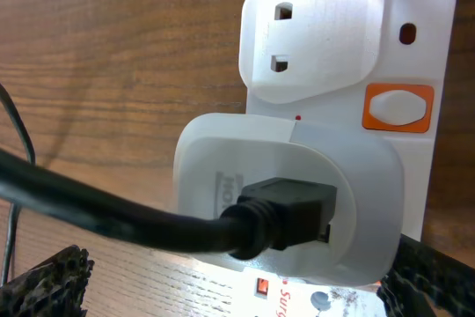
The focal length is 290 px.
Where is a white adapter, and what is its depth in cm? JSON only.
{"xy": [344, 57], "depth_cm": 9.5}
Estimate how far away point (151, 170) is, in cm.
16.7
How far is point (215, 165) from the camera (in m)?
0.08
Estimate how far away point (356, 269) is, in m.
0.07
